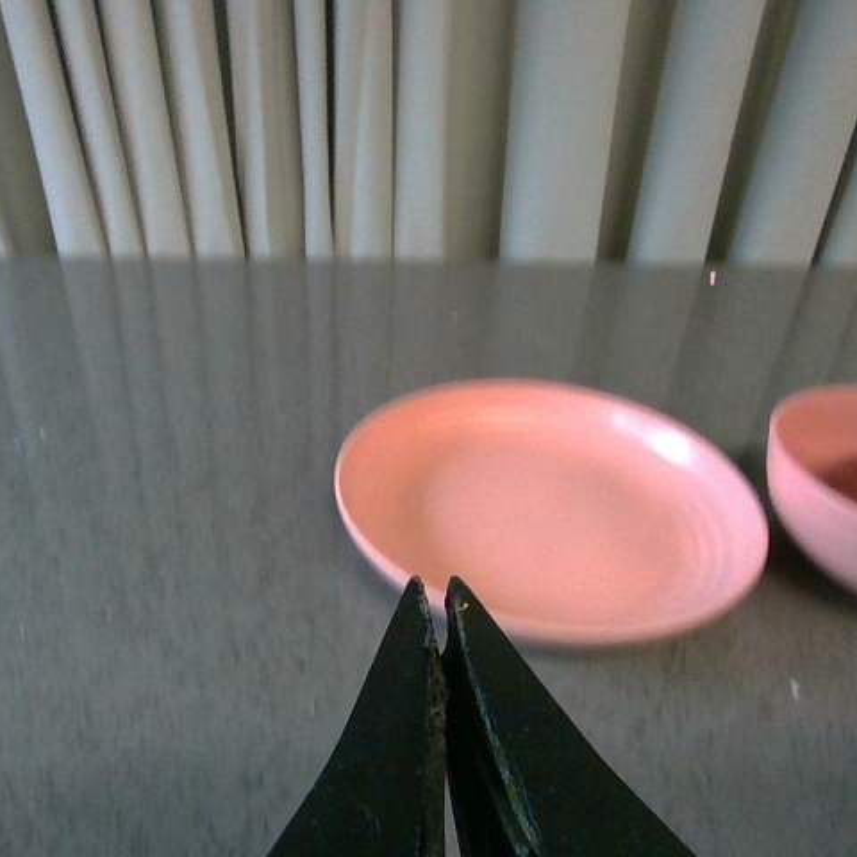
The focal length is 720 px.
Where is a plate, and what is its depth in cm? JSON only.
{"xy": [600, 525], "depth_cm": 33.9}
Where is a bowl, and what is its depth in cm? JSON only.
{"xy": [827, 429], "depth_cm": 35.3}
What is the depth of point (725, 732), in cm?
24.8
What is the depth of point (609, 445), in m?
0.388
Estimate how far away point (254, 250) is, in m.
0.717
